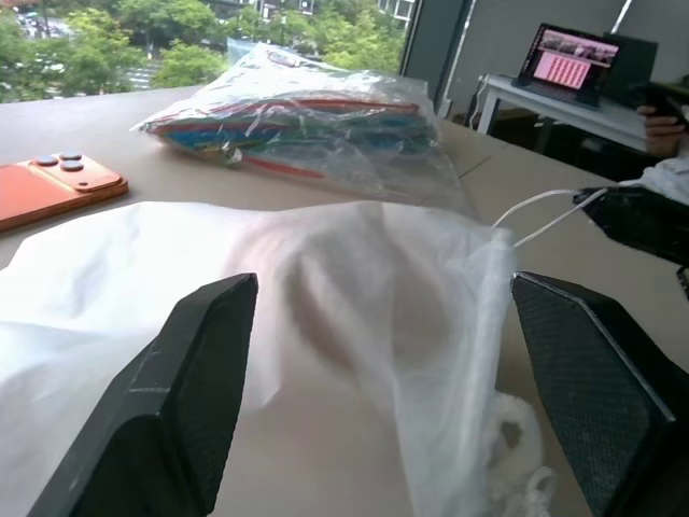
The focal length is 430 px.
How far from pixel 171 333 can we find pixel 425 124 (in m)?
0.491

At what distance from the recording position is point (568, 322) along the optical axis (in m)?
0.079

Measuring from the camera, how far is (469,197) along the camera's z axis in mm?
448

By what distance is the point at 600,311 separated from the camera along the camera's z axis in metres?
0.073

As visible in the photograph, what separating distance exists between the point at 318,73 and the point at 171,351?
586mm

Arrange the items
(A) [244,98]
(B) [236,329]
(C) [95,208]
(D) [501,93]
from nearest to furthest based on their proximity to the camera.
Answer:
(B) [236,329] < (C) [95,208] < (A) [244,98] < (D) [501,93]

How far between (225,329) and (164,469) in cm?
2.6

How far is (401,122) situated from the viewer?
1.601 feet

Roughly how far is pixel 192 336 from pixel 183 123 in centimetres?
40.8

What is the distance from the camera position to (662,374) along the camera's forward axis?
6.2 cm

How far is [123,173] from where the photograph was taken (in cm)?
39.1

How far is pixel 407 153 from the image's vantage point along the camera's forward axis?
468 mm

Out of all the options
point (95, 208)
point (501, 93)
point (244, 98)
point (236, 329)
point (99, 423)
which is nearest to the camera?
point (99, 423)

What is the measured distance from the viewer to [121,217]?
0.259m

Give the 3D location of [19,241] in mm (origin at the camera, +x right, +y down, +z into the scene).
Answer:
(-209, -11, 272)

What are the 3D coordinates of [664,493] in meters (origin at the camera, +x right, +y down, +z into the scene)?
(0.045, 0.033, 0.060)

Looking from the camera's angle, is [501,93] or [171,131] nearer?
[171,131]

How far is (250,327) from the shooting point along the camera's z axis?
0.100 metres

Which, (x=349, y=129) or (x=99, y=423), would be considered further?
(x=349, y=129)

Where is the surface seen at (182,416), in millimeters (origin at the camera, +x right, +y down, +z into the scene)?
(-24, 23, 61)

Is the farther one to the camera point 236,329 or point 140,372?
point 236,329

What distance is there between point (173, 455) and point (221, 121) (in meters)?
0.419

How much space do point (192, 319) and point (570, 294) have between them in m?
0.068
